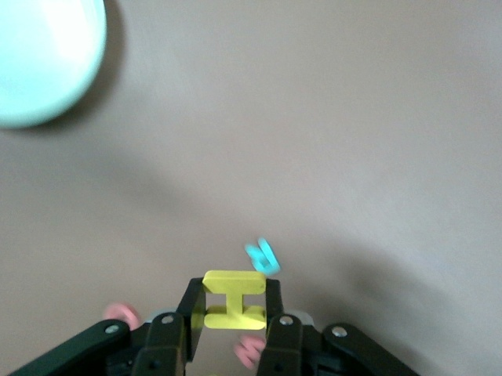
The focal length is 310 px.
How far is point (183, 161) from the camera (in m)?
0.33
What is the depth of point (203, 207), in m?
0.34
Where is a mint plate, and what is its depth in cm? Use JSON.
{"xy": [44, 59], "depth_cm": 30.7}
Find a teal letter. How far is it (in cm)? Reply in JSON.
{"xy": [262, 256], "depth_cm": 33.5}
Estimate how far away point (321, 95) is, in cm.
32.7
